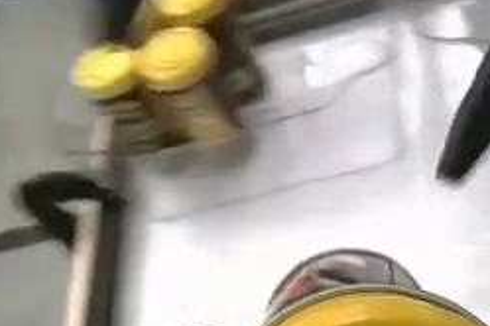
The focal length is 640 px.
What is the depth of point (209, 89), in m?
0.47
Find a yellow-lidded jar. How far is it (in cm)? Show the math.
Position in the image: (174, 61)
Edges: (165, 29), (203, 141)
Size in the image = √((203 - 165)² + (141 - 29)²) = 118 px
True size ≈ 8.6 cm
Depth = focal length · true size / size in the image = 640 · 8.6 / 118 = 46.6 cm
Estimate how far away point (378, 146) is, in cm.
49.5
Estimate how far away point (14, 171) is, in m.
2.01
